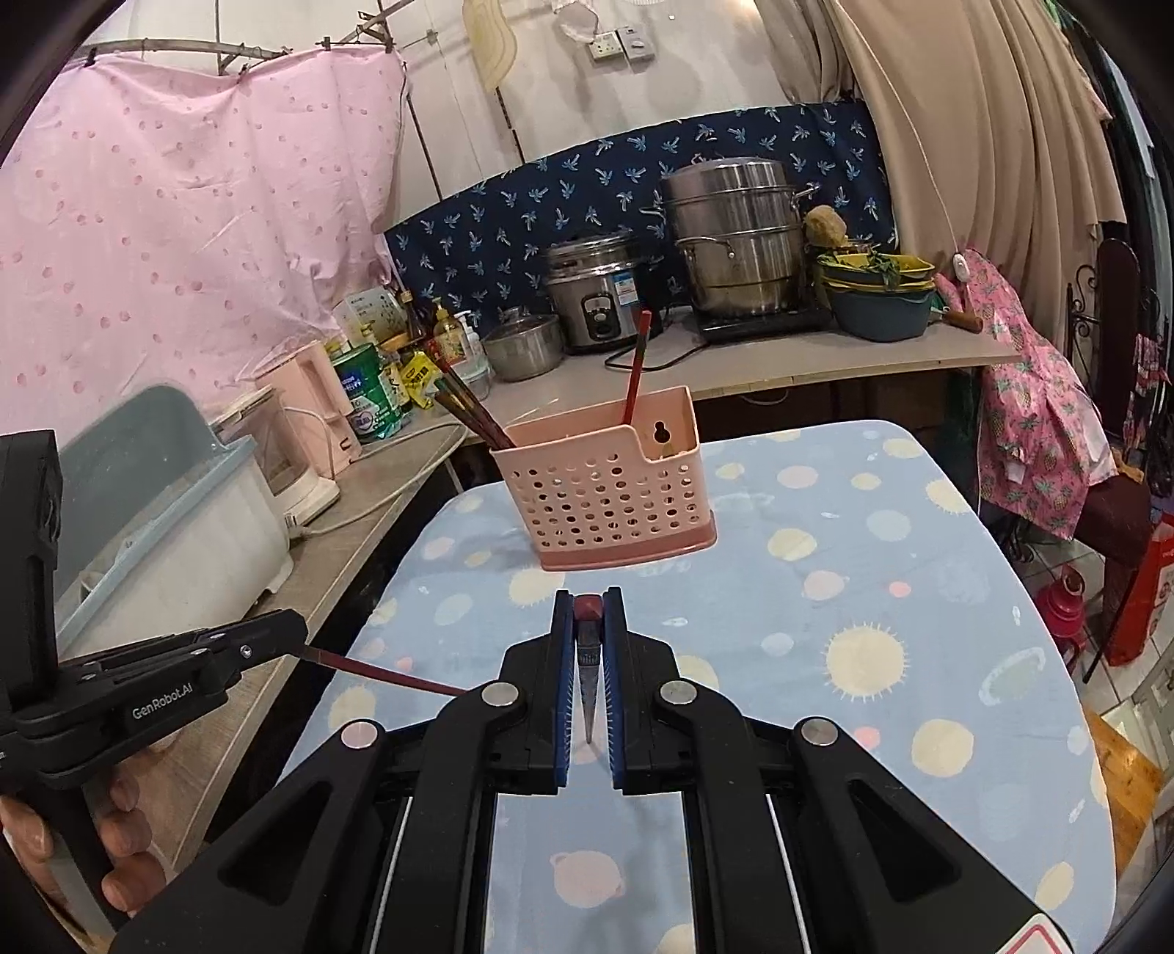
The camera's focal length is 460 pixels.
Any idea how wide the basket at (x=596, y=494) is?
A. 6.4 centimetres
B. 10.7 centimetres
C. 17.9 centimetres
C
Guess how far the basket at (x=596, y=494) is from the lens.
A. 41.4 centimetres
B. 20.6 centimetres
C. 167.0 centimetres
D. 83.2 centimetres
A
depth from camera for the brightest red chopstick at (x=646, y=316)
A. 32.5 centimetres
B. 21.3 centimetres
A
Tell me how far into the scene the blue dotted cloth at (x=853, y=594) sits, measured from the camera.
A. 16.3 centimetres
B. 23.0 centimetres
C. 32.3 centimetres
C
